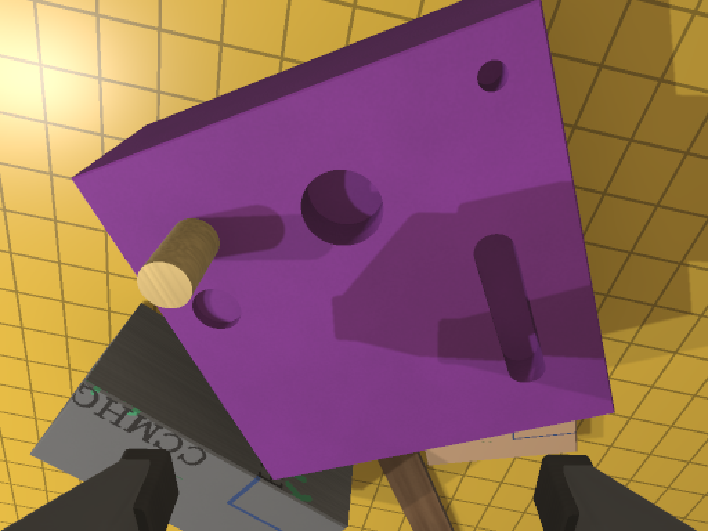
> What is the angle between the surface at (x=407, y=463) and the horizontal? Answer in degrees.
approx. 0°
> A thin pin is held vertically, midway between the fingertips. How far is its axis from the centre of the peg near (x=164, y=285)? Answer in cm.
approx. 5 centimeters
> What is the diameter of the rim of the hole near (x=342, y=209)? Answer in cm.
approx. 2 centimeters
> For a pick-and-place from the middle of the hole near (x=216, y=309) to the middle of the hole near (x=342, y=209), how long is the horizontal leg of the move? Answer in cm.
approx. 5 centimeters
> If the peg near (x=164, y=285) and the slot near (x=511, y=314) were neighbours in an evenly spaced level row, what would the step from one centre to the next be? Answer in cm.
approx. 9 centimeters
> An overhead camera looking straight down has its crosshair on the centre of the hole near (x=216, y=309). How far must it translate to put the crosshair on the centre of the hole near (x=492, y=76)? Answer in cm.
approx. 9 centimeters
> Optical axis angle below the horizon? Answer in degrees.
approx. 59°
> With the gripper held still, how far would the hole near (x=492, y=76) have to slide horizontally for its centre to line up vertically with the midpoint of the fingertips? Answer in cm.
approx. 8 centimeters
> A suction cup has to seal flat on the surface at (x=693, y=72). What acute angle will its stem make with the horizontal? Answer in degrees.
approx. 90°
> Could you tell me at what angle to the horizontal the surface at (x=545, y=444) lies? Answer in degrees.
approx. 0°
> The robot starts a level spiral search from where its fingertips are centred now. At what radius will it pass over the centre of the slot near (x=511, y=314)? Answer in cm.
approx. 4 centimeters
